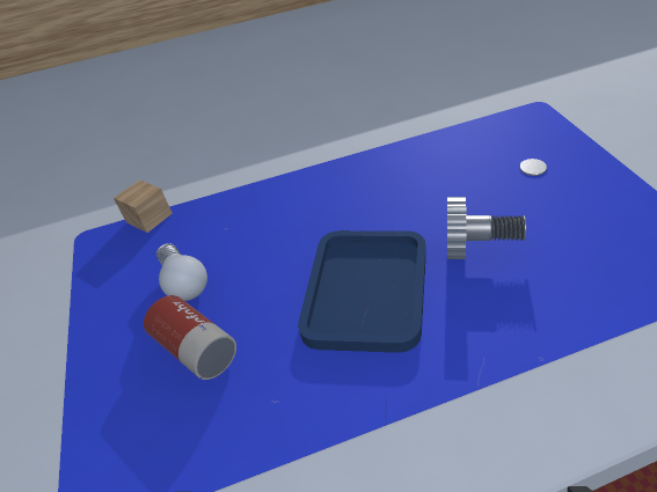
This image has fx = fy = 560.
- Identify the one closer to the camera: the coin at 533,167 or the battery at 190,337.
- The battery
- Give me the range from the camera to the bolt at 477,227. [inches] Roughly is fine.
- 16 inches
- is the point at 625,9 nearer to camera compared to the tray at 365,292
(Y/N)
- N
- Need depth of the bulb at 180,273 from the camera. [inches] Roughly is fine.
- 16 inches
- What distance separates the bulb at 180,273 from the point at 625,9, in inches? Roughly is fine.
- 26 inches
